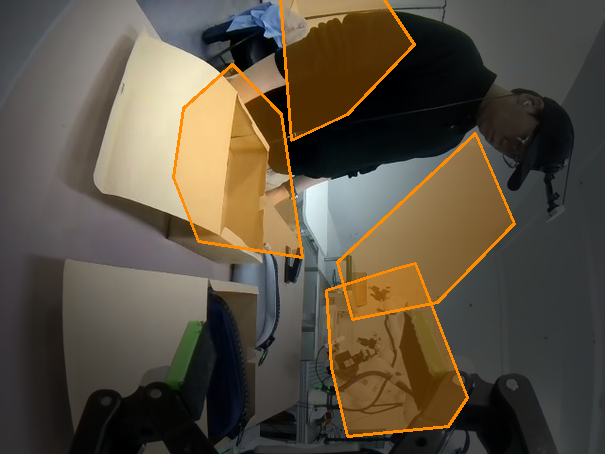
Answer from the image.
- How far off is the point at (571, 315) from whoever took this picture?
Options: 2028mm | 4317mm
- 2028mm
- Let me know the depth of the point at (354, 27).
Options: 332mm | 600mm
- 600mm
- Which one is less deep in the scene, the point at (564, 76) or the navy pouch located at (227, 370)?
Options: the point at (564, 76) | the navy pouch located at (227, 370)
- the navy pouch located at (227, 370)
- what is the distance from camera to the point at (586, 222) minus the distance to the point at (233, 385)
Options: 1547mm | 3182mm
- 1547mm
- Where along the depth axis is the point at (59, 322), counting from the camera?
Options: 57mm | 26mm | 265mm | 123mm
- 265mm
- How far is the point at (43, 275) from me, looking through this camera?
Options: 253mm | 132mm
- 253mm
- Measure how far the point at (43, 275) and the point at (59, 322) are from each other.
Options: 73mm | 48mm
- 48mm
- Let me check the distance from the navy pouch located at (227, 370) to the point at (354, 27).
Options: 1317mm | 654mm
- 654mm
